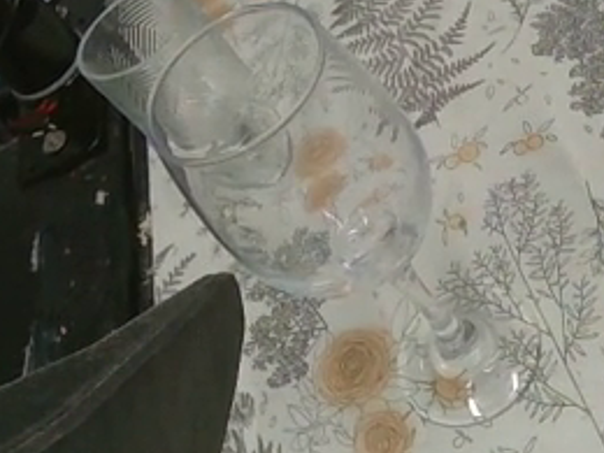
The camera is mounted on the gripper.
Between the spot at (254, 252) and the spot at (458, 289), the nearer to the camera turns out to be the spot at (254, 252).
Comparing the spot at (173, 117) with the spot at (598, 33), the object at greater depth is the spot at (598, 33).
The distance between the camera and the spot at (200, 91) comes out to twenty-nine centimetres.
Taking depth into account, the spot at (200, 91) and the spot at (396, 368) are nineteen centimetres apart.
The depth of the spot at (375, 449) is forty-one centimetres.
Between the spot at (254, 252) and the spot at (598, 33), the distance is twenty-eight centimetres.
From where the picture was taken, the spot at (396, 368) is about forty-three centimetres away.
